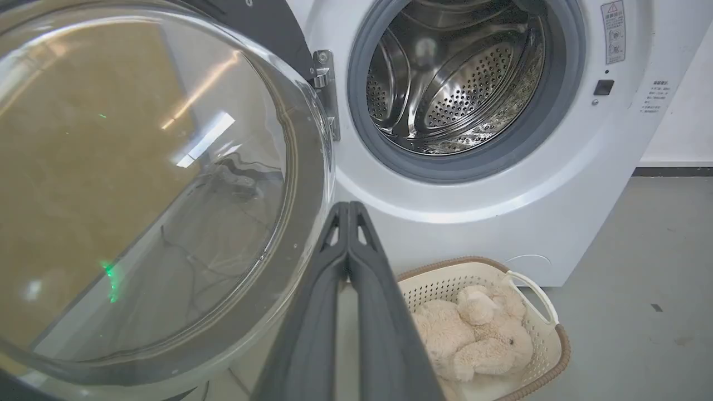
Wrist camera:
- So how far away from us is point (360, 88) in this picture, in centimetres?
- It's about 41.4 centimetres away.
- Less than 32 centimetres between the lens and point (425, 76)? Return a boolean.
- False
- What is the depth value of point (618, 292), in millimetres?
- Depth: 624 millimetres.
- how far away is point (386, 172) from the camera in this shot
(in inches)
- It's 19.7 inches away.
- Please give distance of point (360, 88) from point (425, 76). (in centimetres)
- The distance is about 40.6 centimetres.
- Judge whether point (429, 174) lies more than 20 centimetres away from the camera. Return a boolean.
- True
